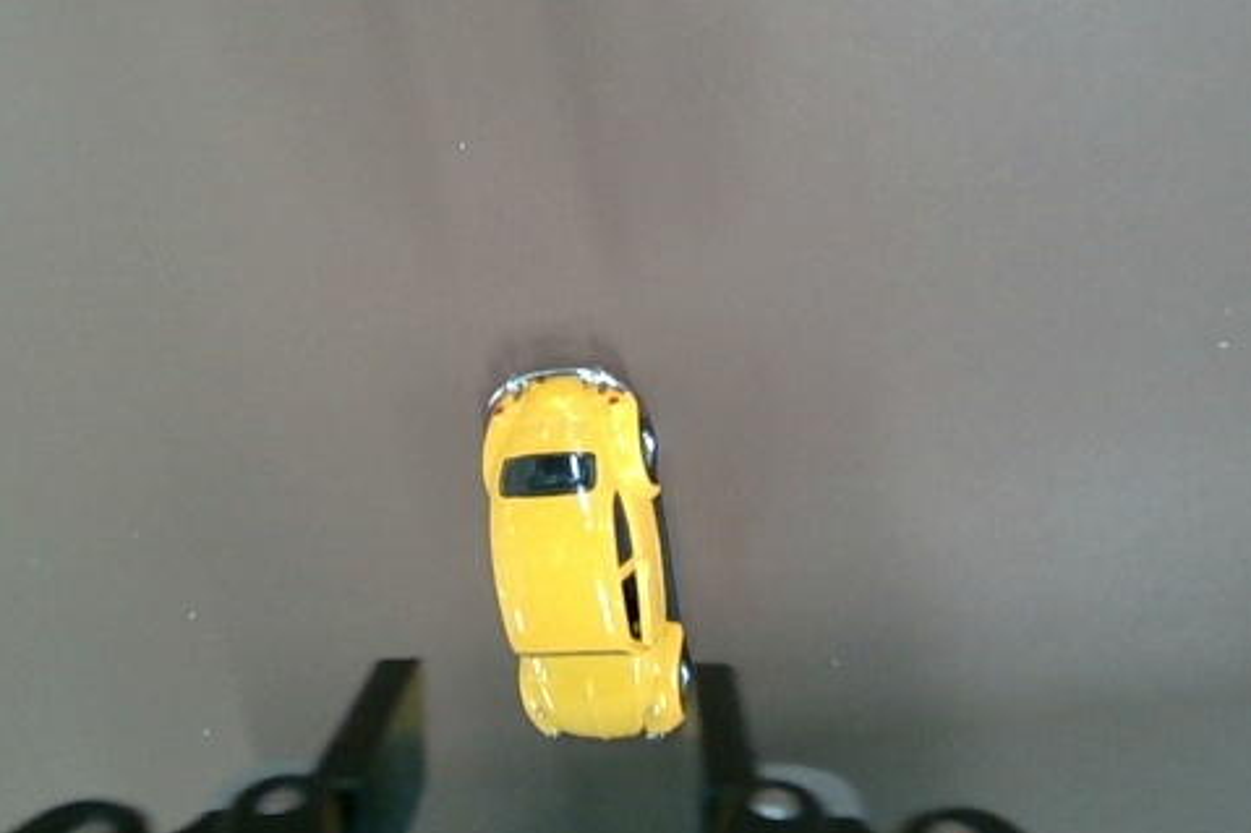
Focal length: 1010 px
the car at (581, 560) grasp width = 5 cm
